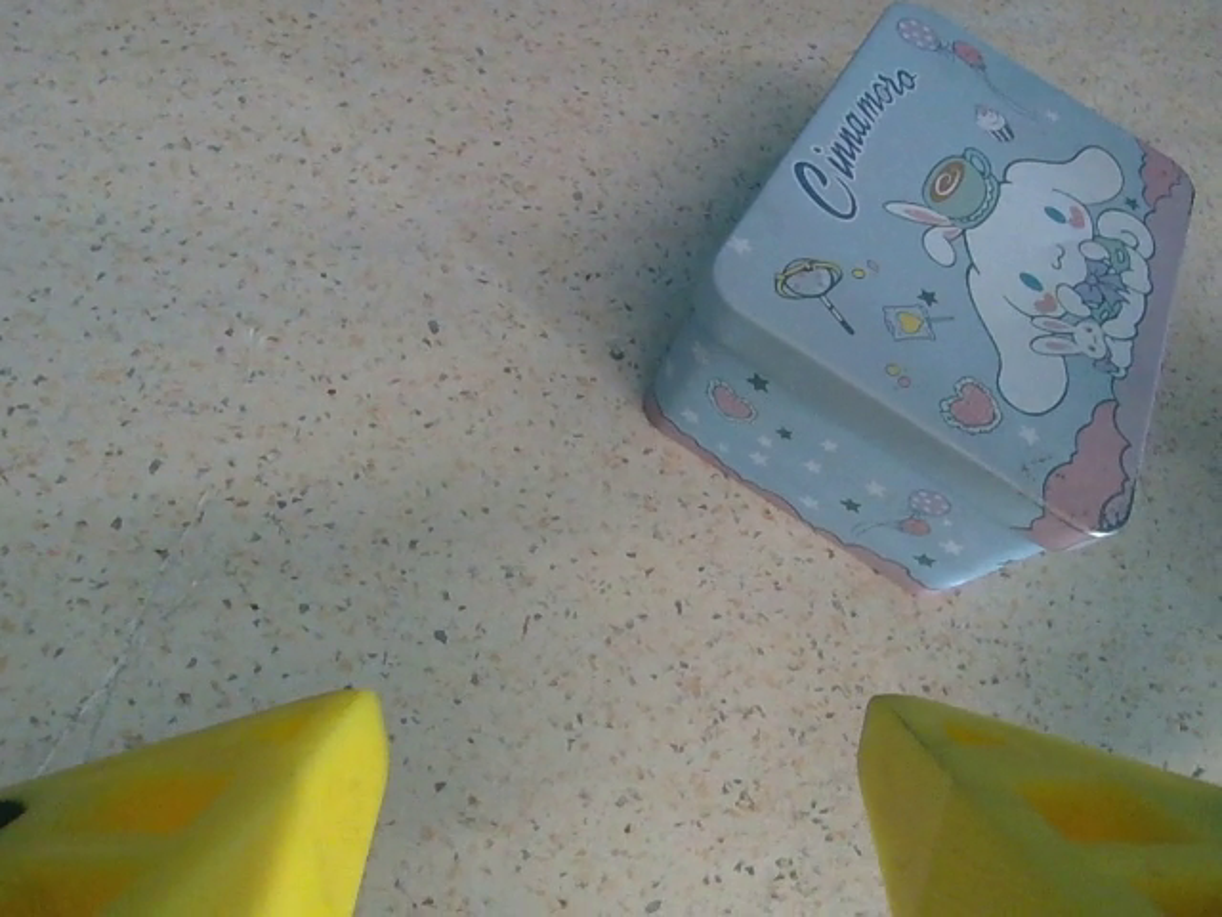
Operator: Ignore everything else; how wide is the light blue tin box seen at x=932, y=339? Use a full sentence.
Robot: The light blue tin box seen at x=932, y=339 measures 128 mm across.
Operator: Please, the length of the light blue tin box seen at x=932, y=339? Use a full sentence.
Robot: The object referred to as the light blue tin box seen at x=932, y=339 is roughly 182 mm long.
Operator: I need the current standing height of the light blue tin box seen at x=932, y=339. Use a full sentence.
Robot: As it sits, the light blue tin box seen at x=932, y=339 is 76 mm tall.
